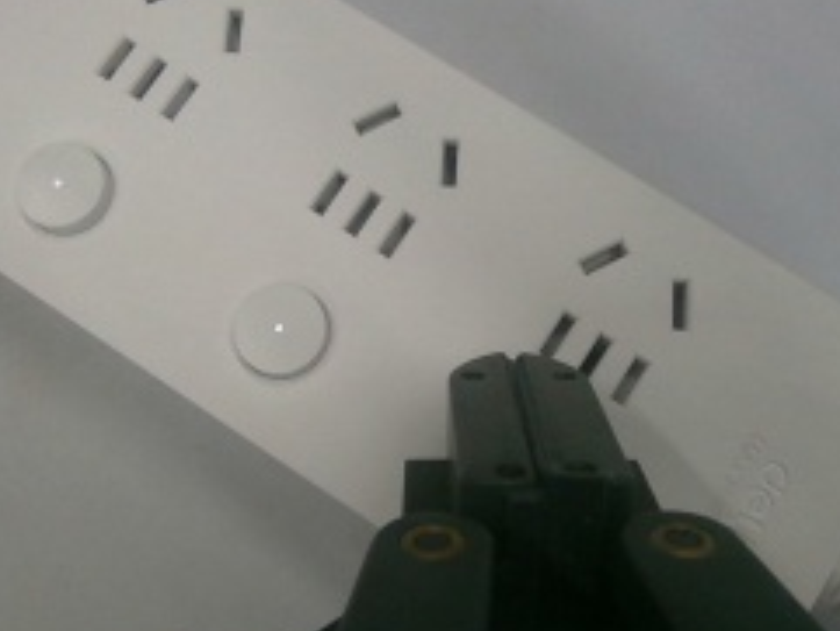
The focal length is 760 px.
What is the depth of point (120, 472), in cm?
14.4
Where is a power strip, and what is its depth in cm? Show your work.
Location: (287, 207)
Edge pixels: (192, 399), (406, 44)
Span in the image = sqrt((406 - 192)^2 + (399 - 44)^2) = 415 px
Actual span: about 6.5 cm
Distance = focal length * actual span / span in the image = 760 * 6.5 / 415 = 11.9 cm
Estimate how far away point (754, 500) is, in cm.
11.0
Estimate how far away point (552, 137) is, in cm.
11.9
